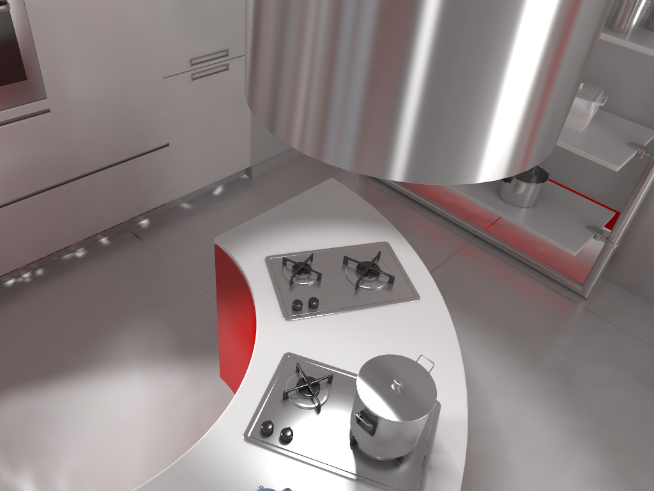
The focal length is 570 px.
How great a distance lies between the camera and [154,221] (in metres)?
3.39

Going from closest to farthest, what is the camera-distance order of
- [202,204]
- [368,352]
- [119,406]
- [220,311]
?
[368,352] → [220,311] → [119,406] → [202,204]

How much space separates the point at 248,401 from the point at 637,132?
2420 millimetres

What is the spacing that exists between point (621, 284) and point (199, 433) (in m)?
2.52

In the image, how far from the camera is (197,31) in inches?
116

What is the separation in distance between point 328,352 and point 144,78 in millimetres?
1906

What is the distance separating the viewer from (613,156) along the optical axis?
103 inches

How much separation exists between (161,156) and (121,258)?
609mm

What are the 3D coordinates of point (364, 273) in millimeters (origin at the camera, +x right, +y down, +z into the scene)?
(122, 93, 1848)

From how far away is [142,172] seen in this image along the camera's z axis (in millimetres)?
3136

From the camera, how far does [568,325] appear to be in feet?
10.0

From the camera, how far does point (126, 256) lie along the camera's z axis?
3136 mm

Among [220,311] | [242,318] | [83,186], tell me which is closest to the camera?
[242,318]

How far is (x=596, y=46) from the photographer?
116 inches

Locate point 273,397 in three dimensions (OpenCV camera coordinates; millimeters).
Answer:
(-140, 401, 1491)

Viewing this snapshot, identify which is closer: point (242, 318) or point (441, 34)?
point (441, 34)

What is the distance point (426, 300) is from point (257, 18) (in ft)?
3.74

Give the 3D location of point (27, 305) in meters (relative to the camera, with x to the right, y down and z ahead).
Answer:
(-1.48, 0.30, 2.80)

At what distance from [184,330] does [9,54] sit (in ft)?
4.64

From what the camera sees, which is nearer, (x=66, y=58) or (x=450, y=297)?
(x=66, y=58)

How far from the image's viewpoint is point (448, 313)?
1.80 meters

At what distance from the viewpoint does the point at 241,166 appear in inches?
146

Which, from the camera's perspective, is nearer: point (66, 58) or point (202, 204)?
point (66, 58)
